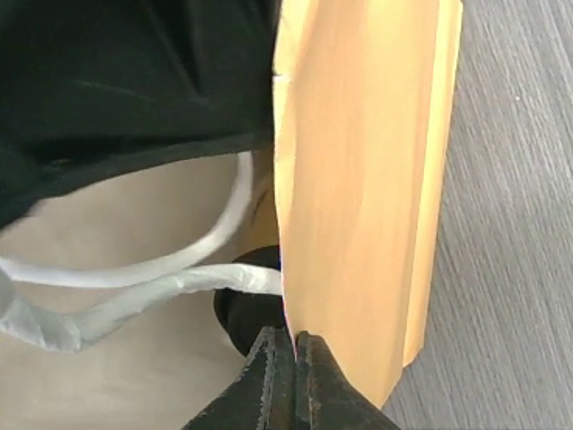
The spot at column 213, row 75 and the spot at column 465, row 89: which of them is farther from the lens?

the spot at column 465, row 89

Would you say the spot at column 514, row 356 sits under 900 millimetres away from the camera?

yes

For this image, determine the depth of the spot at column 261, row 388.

103 millimetres

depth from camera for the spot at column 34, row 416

205 millimetres

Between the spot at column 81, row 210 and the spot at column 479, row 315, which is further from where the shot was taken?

the spot at column 479, row 315

